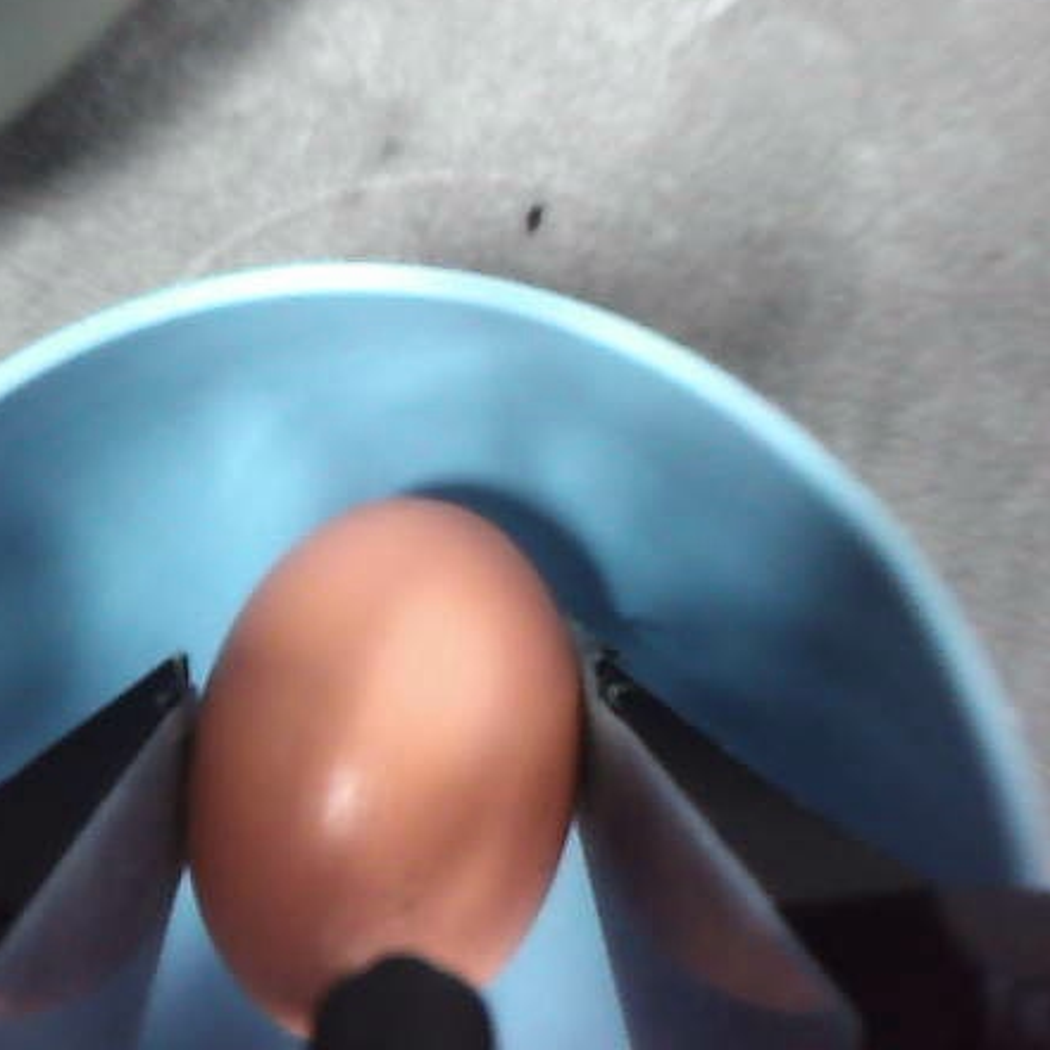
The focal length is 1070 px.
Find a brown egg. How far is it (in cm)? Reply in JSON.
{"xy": [384, 753], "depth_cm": 9.8}
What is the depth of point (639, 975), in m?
0.103
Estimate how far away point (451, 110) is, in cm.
16.3
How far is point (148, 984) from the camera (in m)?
0.109
